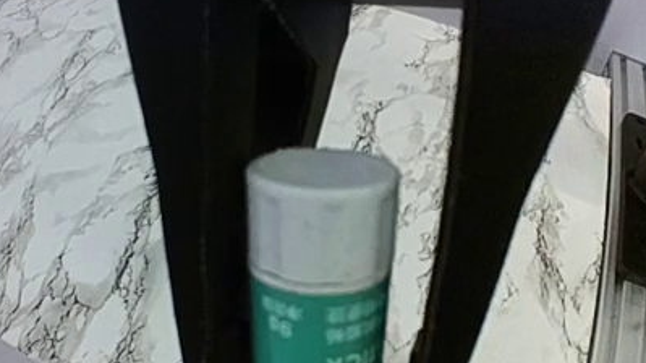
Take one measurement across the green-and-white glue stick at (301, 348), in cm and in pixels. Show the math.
Physical size ~ 1.6 cm
Opposite edges: (255, 348), (382, 348)
Apparent size = 382 - 255 = 127 px
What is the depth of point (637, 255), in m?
0.366
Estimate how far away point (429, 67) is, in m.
0.512
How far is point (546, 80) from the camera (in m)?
0.051
